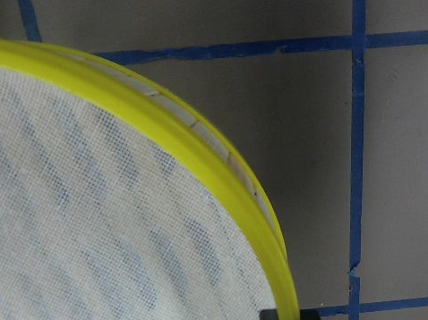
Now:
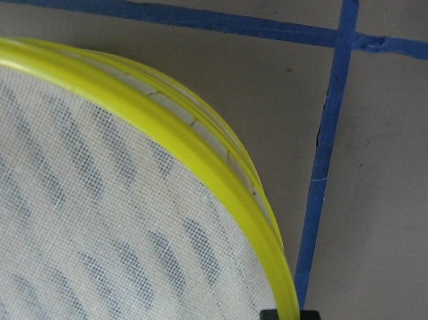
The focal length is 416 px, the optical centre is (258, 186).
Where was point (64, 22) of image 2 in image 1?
out of view
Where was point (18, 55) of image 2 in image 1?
moved
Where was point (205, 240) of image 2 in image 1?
moved
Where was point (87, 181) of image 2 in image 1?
moved
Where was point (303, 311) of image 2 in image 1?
on the gripper
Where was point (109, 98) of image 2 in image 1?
moved
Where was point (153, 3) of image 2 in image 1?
out of view
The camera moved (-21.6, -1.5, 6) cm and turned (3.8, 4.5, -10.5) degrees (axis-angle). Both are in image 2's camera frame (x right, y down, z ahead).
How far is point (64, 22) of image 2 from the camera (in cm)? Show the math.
In image 1: out of view, so can't triangulate
Depth by eye ≈ 22.3 cm
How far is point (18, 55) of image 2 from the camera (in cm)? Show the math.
In image 1: it moved, so can't triangulate
Depth by eye ≈ 11.3 cm
